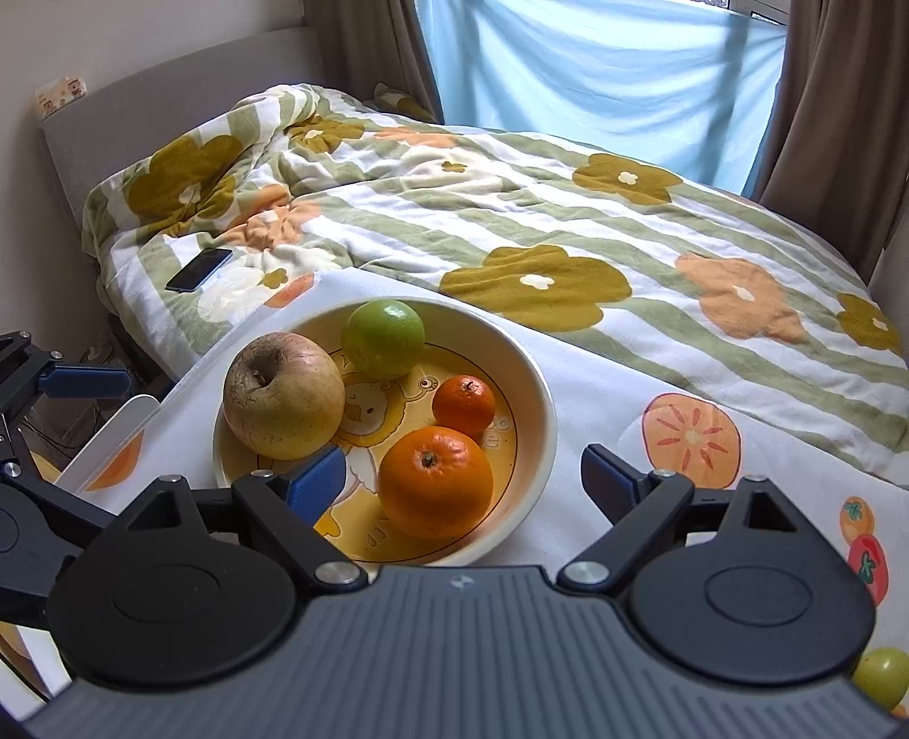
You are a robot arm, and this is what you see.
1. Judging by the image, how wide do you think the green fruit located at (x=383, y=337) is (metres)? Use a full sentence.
Side to side, the width of the green fruit located at (x=383, y=337) is about 0.050 m.
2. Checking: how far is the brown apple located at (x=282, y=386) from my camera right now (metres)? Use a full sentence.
The distance between the lens and the brown apple located at (x=282, y=386) is 0.199 m.
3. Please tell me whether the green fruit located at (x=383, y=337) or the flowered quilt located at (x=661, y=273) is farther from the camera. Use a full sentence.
Between the green fruit located at (x=383, y=337) and the flowered quilt located at (x=661, y=273), the one lying at greater depth is the flowered quilt.
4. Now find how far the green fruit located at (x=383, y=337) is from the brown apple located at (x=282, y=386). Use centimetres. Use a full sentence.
The green fruit located at (x=383, y=337) lies at a distance from the brown apple located at (x=282, y=386) of about 7.4 cm.
